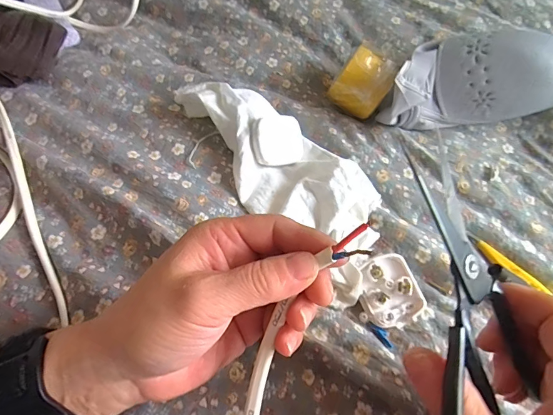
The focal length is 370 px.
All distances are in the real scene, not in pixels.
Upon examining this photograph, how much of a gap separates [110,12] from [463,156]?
45.6 centimetres

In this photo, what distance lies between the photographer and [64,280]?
0.282 meters

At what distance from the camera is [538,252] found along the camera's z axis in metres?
0.321

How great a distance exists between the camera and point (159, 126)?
36.7 cm

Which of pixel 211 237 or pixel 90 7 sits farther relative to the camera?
pixel 90 7

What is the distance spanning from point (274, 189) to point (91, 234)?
0.156 metres

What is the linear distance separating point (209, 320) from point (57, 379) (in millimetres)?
86

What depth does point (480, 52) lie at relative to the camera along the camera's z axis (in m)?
0.342

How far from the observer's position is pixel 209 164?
1.141ft

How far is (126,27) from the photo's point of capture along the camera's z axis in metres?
0.458

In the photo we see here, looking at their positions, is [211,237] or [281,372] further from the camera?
[281,372]

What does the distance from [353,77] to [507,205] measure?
0.604 feet

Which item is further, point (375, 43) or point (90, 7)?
point (90, 7)

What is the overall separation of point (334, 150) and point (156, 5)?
299 millimetres

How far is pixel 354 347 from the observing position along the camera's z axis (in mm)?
257

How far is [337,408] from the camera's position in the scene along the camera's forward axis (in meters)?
0.239

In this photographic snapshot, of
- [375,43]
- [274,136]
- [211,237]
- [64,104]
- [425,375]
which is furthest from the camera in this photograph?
[375,43]

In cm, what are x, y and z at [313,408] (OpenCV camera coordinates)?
(2.3, 12.9, 23.8)

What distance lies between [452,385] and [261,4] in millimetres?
437

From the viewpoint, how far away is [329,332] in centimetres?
26.2

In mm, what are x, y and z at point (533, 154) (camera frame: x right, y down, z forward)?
(258, -53, 374)

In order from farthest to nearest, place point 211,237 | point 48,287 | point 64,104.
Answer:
point 64,104 > point 48,287 > point 211,237

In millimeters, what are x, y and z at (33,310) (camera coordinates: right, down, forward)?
(-181, 77, 278)
